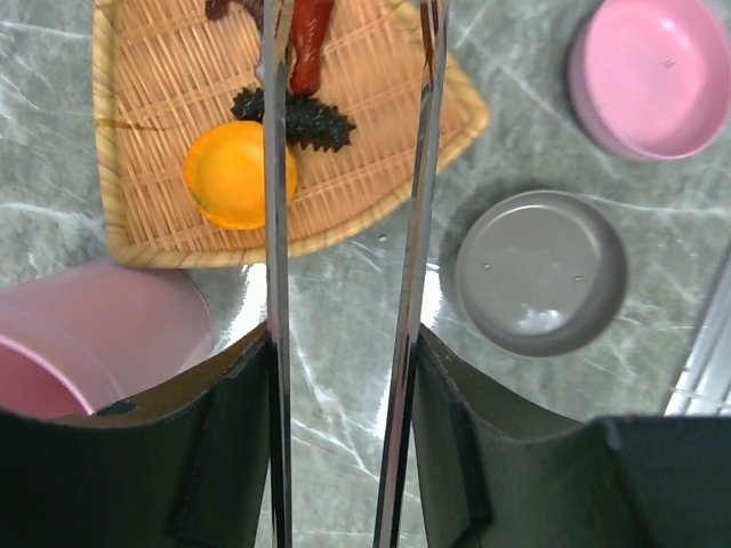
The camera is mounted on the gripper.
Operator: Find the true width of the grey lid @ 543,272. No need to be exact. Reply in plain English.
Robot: The grey lid @ 543,272 measures 11 cm across.
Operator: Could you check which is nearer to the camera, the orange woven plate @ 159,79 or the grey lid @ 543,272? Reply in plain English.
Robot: Depth-wise, of the orange woven plate @ 159,79 and the grey lid @ 543,272, the nearer is the orange woven plate.
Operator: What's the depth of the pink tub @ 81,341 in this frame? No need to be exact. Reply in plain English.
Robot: The camera's distance to the pink tub @ 81,341 comes out to 16 cm.
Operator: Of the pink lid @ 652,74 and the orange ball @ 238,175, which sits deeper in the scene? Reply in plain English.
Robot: Of the pink lid @ 652,74 and the orange ball @ 238,175, the one farther from the camera is the pink lid.
